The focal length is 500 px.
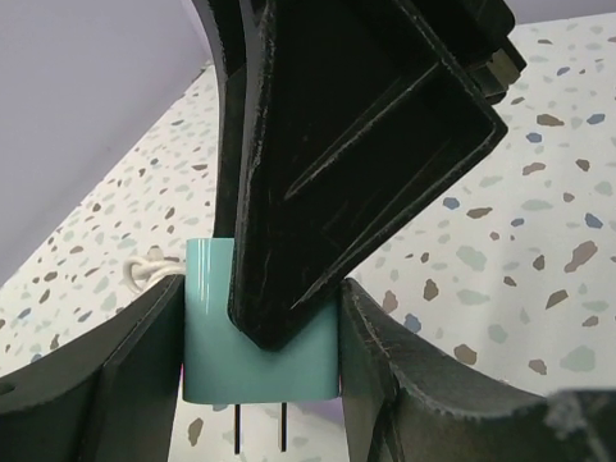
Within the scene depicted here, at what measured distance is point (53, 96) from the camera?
63.7 centimetres

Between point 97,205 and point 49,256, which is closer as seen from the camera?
point 49,256

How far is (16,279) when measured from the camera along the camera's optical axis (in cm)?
57.3

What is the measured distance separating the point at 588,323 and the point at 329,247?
25.5 cm

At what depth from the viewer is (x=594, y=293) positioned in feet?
1.056

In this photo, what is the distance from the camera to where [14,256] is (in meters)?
0.619

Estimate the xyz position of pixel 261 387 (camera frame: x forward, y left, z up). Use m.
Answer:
(0.127, 0.012, -0.039)

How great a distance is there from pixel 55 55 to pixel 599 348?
67.5 cm

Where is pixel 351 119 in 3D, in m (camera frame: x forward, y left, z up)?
(0.121, -0.011, 0.027)

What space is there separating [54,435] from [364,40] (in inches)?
4.01

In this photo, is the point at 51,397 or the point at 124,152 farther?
the point at 124,152

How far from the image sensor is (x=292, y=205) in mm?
119

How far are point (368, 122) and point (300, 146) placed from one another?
0.058 feet

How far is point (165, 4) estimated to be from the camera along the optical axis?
2.561ft

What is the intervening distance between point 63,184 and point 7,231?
0.317 ft

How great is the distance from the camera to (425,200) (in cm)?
12.6

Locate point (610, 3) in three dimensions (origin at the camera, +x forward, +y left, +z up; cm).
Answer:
(55.1, -33.7, 25.4)

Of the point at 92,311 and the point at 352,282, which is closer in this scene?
the point at 352,282

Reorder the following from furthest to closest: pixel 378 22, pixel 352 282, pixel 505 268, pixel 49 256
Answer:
1. pixel 49 256
2. pixel 505 268
3. pixel 352 282
4. pixel 378 22

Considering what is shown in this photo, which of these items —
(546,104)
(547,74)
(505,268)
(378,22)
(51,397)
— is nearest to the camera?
(51,397)

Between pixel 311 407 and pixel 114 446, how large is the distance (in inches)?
10.52

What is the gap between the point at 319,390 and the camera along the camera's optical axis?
13.0 cm

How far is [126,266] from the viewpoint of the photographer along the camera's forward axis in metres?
0.437
